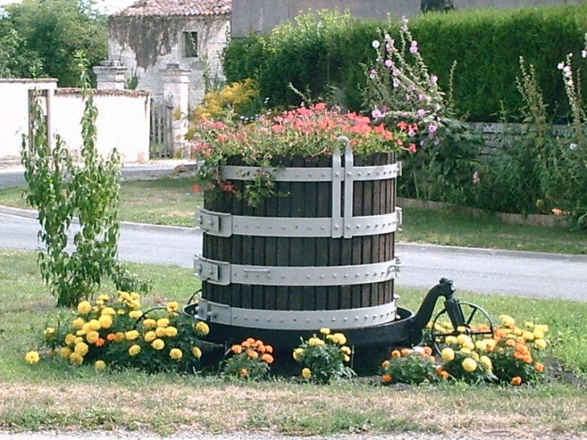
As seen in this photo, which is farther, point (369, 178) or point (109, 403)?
point (369, 178)

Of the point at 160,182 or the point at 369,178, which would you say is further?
the point at 160,182

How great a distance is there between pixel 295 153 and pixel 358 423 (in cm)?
422

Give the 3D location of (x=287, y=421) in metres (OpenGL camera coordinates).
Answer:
(-0.03, -1.00, -11.00)

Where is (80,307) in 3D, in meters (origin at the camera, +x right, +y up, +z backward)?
(-1.54, -0.63, -15.97)

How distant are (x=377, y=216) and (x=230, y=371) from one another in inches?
64.3

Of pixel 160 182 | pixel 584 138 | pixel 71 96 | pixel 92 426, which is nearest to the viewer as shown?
pixel 92 426

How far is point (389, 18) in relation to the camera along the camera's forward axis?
4291cm

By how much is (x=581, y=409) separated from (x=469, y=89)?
2846 centimetres

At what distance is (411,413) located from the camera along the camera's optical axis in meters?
11.3

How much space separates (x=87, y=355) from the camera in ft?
49.5

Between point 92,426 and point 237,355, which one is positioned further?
point 237,355

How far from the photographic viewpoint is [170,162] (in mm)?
68437

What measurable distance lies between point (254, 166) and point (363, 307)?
1.31 metres

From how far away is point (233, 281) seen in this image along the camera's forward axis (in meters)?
15.1

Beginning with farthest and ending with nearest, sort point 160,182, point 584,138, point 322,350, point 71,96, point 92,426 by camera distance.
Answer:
point 71,96
point 160,182
point 584,138
point 322,350
point 92,426

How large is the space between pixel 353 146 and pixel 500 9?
26.9 metres

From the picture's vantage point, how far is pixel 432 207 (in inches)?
1564

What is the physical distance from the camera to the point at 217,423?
11.0 m

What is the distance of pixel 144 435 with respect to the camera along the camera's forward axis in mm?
10640

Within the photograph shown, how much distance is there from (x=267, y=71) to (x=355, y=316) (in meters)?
33.7

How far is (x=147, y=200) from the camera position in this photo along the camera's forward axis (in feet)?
141

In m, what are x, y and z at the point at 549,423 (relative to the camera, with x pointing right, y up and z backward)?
(1.27, -1.01, -11.05)
